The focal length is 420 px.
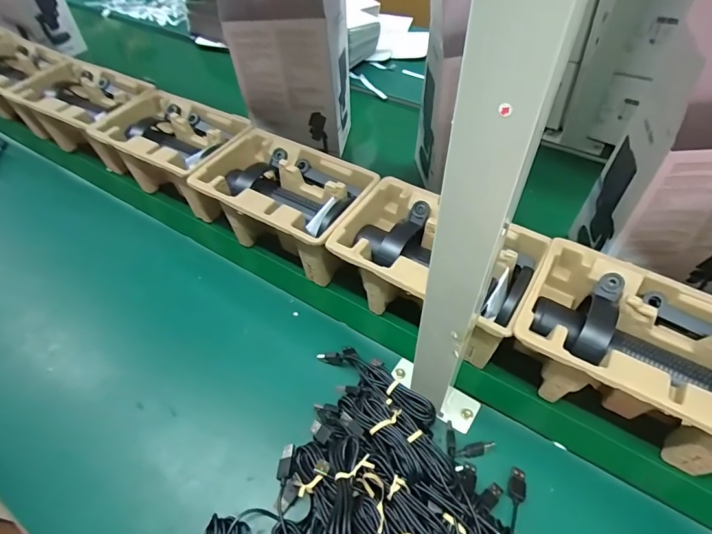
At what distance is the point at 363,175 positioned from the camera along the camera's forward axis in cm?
54.5

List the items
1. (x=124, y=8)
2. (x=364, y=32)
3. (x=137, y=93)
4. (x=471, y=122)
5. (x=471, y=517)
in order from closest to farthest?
(x=471, y=122)
(x=471, y=517)
(x=137, y=93)
(x=364, y=32)
(x=124, y=8)

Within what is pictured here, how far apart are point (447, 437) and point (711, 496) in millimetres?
274

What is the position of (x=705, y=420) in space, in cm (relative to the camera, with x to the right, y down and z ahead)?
(28.6, 12.6, 34.4)

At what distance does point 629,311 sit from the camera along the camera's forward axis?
16.52 inches

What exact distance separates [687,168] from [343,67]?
19.69 inches

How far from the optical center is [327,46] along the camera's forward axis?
0.597 metres

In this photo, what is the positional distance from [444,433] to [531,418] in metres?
0.128

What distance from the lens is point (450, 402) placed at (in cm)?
45.3

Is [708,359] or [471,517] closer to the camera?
[471,517]

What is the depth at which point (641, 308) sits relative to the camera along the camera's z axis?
0.415 metres

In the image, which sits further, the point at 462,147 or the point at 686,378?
the point at 686,378

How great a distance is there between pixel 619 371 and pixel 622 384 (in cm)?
1.2

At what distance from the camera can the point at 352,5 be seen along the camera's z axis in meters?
0.900

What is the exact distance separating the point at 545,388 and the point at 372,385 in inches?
7.22

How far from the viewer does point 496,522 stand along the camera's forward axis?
1.230 ft

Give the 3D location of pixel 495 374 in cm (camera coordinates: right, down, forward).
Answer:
(17.1, 13.2, 51.2)

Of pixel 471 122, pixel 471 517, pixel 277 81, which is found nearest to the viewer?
pixel 471 122

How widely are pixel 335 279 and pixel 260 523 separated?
294mm

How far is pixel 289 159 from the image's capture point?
584mm

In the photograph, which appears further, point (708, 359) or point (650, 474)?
point (650, 474)

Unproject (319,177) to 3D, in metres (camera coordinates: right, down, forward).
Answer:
(-0.052, -0.125, 0.586)

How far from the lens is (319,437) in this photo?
400 mm
